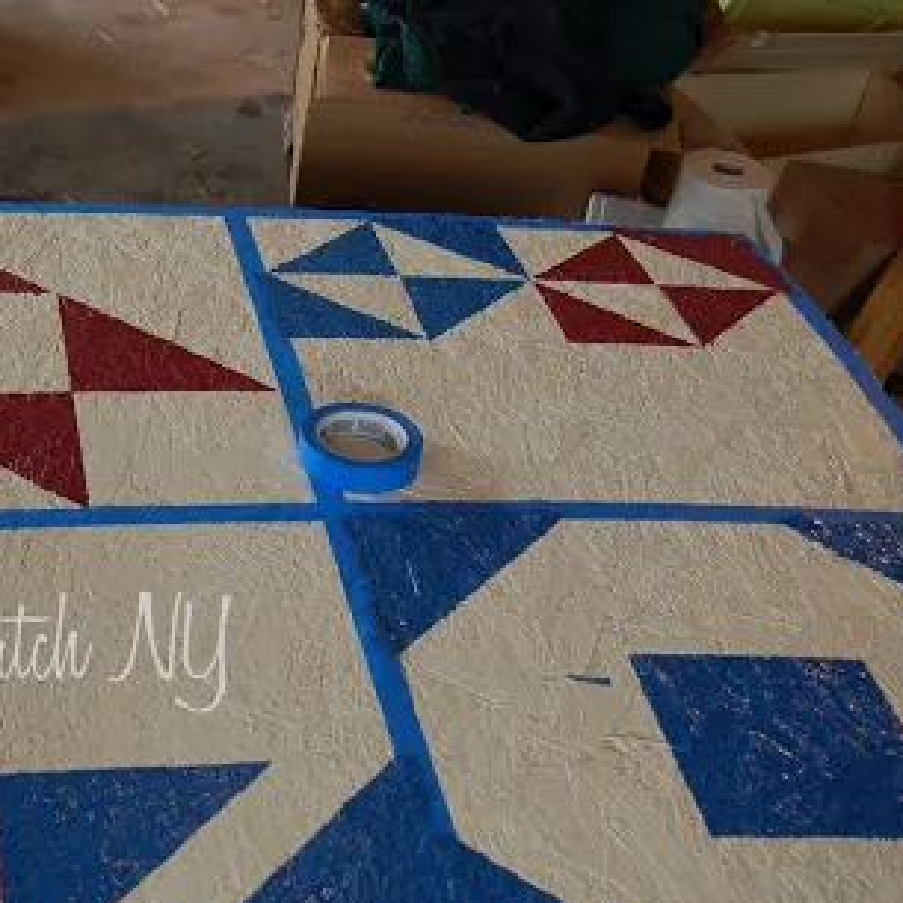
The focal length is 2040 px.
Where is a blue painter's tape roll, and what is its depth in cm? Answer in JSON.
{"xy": [359, 448], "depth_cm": 178.2}
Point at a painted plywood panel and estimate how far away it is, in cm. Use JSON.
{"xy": [285, 726], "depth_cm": 151.8}
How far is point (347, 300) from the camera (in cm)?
199.4
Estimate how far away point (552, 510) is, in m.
1.75
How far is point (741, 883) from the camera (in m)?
1.45
